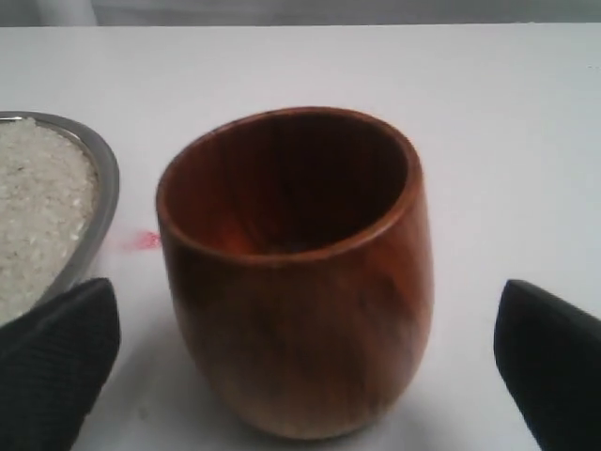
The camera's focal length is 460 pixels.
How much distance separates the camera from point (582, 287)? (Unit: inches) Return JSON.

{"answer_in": 6.9}

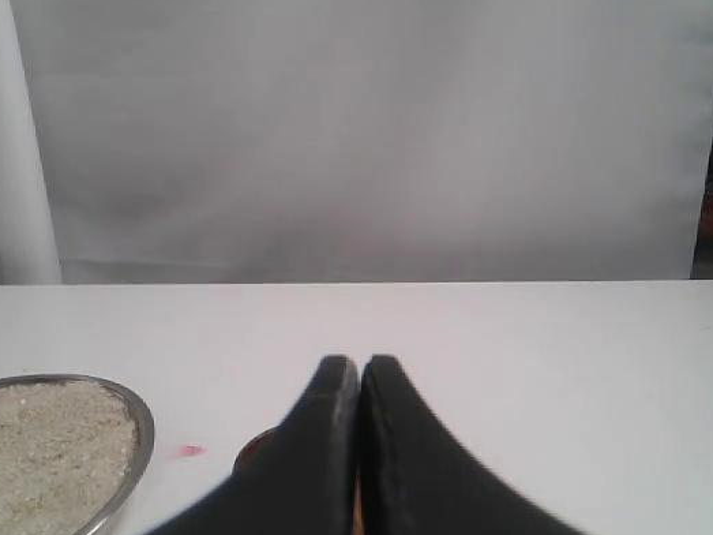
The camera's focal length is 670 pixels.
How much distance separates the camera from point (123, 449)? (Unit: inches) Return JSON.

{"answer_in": 17.3}

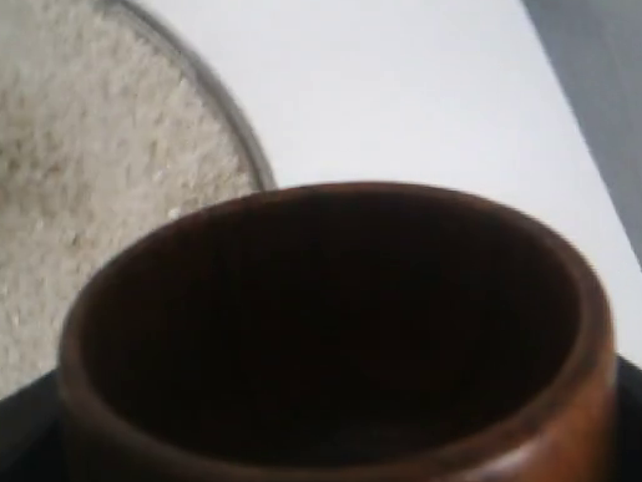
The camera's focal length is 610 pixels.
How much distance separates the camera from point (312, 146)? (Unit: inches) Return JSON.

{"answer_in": 11.9}

